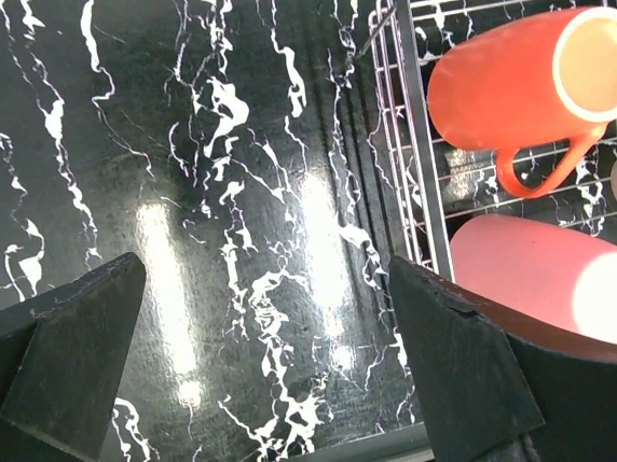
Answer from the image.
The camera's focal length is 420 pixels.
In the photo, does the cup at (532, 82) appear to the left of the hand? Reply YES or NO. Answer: NO
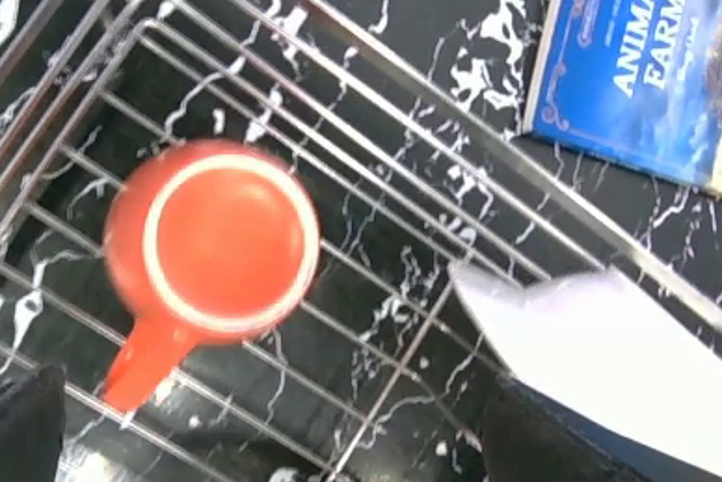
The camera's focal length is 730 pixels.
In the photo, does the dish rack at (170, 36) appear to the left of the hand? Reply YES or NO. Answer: YES
